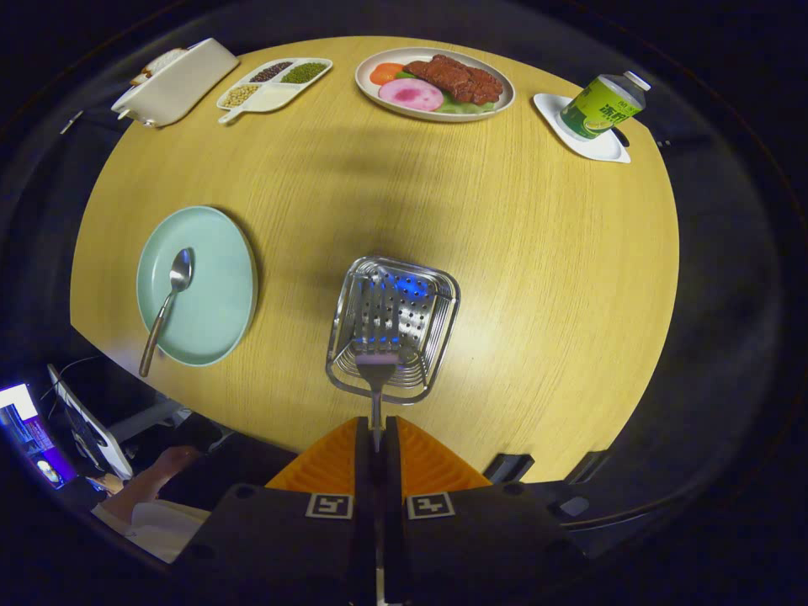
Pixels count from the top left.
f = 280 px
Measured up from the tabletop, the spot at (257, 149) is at 0.0 centimetres.
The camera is 27.1 centimetres above the tabletop.
